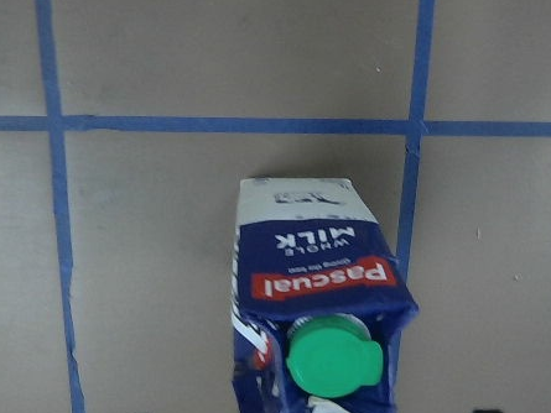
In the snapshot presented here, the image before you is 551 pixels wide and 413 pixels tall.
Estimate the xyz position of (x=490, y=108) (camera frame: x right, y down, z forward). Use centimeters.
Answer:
(14.2, -6.5, 38.0)

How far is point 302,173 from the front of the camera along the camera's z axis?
0.390 meters

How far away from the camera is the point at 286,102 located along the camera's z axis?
14.81 inches

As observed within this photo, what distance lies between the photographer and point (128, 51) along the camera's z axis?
14.39 inches

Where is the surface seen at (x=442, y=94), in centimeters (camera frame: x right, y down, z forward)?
(10.9, -7.3, 37.7)

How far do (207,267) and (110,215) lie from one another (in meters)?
0.076

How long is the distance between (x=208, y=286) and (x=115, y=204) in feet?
0.286

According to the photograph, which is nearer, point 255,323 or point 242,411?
point 255,323

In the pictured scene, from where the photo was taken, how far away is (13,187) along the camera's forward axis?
1.275 feet

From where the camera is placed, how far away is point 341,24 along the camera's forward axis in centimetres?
36.3

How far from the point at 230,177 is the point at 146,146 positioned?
0.196 ft

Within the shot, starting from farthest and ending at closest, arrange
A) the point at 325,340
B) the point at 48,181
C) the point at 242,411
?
1. the point at 48,181
2. the point at 242,411
3. the point at 325,340

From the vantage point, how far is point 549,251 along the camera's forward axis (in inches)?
16.09

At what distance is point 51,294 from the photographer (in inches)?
16.18

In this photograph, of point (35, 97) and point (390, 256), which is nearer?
point (390, 256)

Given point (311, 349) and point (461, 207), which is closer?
point (311, 349)

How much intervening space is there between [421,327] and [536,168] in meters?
0.139

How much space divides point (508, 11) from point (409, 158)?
0.359 ft

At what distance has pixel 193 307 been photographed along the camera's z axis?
416 millimetres

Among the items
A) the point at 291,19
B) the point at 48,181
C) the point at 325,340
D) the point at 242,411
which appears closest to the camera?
the point at 325,340

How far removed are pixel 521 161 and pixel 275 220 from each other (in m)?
0.200

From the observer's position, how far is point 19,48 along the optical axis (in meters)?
0.364

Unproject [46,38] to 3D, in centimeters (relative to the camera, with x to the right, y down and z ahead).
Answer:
(-14.5, -10.6, 36.2)
